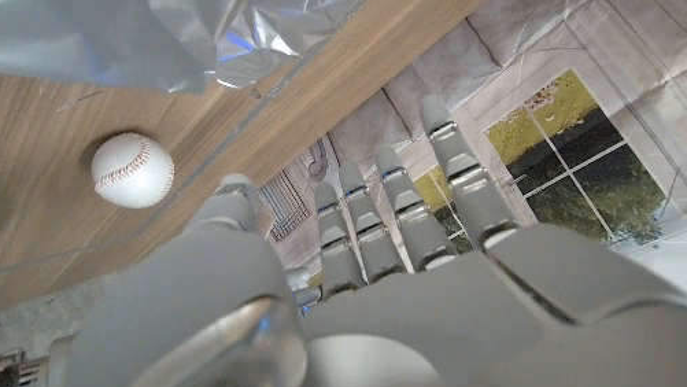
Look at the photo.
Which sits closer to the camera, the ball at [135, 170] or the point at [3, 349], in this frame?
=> ball at [135, 170]
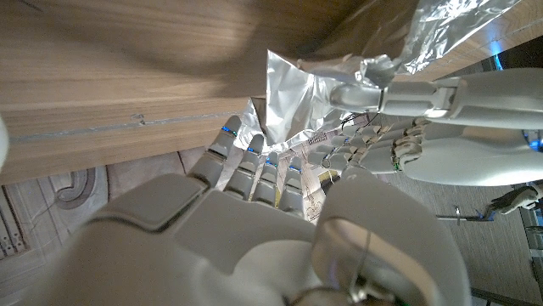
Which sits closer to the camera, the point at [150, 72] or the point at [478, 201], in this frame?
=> point at [150, 72]
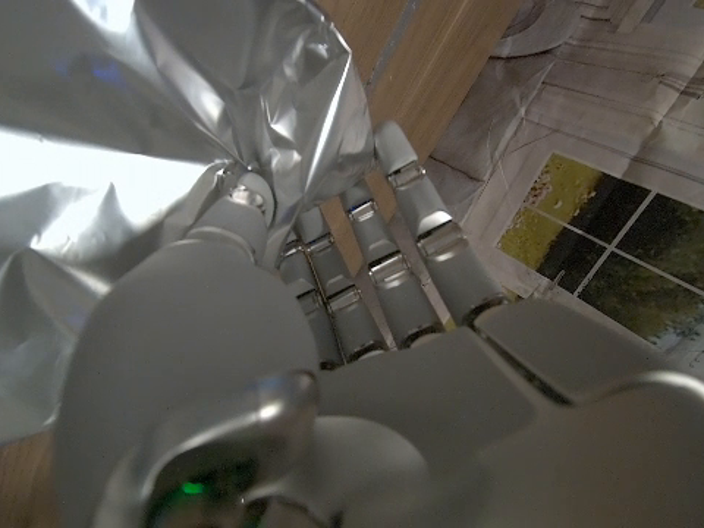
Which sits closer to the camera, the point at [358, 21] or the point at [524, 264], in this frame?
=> point at [358, 21]
